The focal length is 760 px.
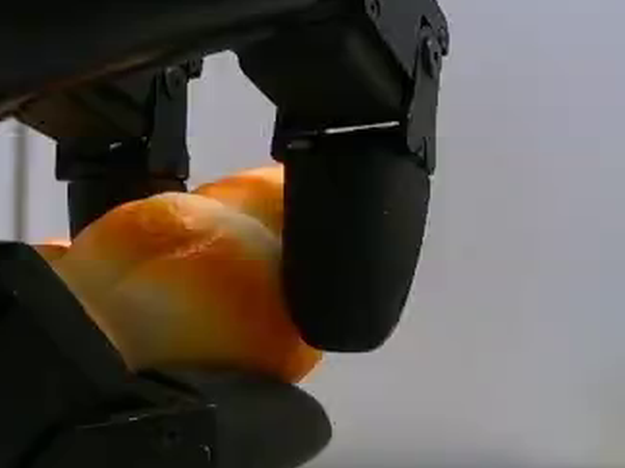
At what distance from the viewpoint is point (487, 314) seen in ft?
1.52

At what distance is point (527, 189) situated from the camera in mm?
455

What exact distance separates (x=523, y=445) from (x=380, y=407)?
93 millimetres

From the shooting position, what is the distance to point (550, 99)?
1.475ft

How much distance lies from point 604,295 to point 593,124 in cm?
10.6

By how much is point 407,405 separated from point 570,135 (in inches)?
7.53

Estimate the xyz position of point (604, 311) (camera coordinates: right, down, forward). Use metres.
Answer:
(0.180, 0.048, 0.465)

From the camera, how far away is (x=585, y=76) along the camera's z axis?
0.45m

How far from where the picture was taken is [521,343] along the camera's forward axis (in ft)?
1.53

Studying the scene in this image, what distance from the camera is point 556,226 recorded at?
18.04 inches

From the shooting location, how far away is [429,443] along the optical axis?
469 millimetres

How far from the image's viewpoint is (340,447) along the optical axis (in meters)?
0.47

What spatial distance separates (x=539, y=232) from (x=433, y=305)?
78 millimetres

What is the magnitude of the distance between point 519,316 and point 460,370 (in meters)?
0.05

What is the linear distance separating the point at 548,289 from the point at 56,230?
0.30m

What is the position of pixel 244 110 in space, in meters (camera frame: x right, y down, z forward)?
(-0.040, -0.073, 0.445)

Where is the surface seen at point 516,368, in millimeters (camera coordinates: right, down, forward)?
(125, 83, 467)

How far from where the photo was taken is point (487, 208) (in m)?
0.46
